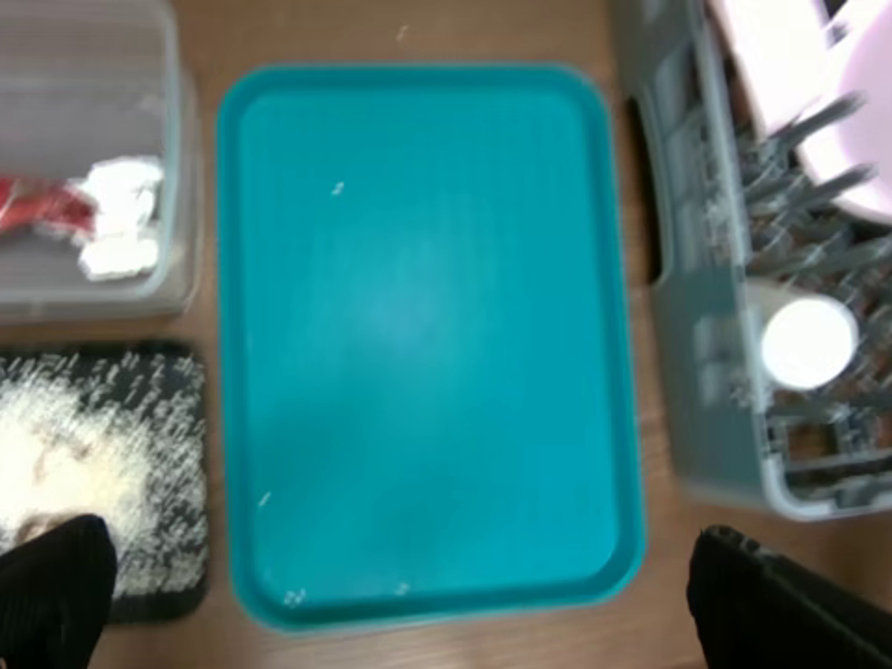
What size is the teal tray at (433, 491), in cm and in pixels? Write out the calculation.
Real span ≈ 41.4 cm
Opposite edges: (399, 67), (443, 615)
Apparent span = √((443 - 399)² + (615 - 67)²) = 550 px
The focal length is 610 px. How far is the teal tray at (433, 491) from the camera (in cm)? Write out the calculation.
Depth = focal length × real span / apparent span = 610 × 41.4 / 550 = 45.9 cm
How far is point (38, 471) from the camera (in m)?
0.42
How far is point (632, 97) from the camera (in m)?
0.48
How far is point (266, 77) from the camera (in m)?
0.45
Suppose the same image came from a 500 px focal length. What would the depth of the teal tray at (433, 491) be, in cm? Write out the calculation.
Depth = focal length × real span / apparent span = 500 × 41.4 / 550 = 37.6 cm
